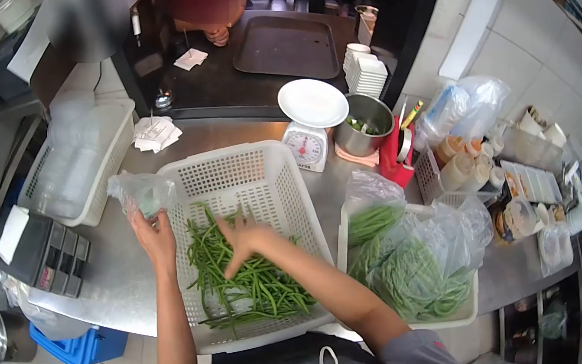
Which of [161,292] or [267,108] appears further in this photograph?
[267,108]

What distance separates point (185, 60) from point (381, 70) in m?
0.639

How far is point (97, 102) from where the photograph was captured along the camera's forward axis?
1.902ft

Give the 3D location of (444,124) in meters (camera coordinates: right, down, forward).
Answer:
(0.412, -0.157, 0.616)

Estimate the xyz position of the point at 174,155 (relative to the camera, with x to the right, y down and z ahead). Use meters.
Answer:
(-0.314, -0.077, 0.677)

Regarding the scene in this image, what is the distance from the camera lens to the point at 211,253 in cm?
52.4

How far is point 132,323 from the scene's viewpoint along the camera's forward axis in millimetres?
444

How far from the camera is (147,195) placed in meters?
0.481

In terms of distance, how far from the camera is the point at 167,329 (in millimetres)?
330

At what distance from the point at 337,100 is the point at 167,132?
461 millimetres

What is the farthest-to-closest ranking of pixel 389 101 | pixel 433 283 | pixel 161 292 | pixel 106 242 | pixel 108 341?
pixel 108 341 → pixel 389 101 → pixel 106 242 → pixel 433 283 → pixel 161 292

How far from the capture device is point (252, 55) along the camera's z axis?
864 mm

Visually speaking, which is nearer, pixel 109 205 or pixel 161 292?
pixel 161 292

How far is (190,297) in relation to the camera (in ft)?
1.544

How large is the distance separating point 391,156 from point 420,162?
99mm

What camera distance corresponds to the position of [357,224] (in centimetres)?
52.2

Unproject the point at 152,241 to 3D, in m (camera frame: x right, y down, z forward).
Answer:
(-0.225, 0.096, 0.385)

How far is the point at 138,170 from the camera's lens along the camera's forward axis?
649mm

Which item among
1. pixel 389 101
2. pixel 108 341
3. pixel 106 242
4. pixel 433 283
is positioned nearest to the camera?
pixel 433 283

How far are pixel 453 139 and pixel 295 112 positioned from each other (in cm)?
39.2

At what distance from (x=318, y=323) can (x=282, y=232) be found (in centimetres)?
23.9

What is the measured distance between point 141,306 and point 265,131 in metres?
0.556
